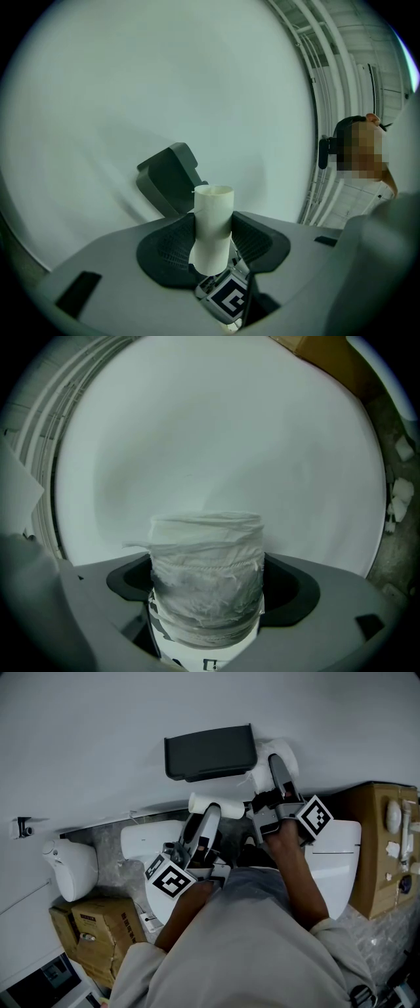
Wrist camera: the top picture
Give the depth of the bare tube at (213, 216) relative to the camera.
0.081 meters
Give the depth of the surface at (210, 106) relative to the camera.
0.201 meters
Give the depth of the surface at (263, 88) relative to the camera.
0.267 meters
Give the depth of the surface at (204, 135) relative to the camera.
0.214 meters
Give the depth of the surface at (122, 178) relative to the camera.
0.152 meters
Give the depth of the surface at (123, 174) relative to the camera.
0.152 meters
